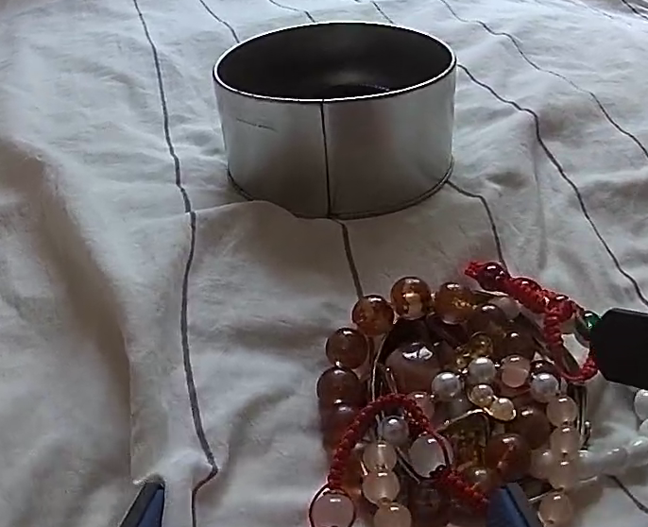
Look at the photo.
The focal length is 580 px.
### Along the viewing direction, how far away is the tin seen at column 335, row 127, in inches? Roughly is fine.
8 in

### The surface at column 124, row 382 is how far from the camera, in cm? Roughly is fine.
14 cm

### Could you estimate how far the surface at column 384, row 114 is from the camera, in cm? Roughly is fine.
20 cm

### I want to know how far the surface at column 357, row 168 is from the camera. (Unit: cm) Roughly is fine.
21 cm

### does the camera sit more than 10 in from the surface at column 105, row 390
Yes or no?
No

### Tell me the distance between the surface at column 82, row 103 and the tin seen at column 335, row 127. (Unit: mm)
143 mm

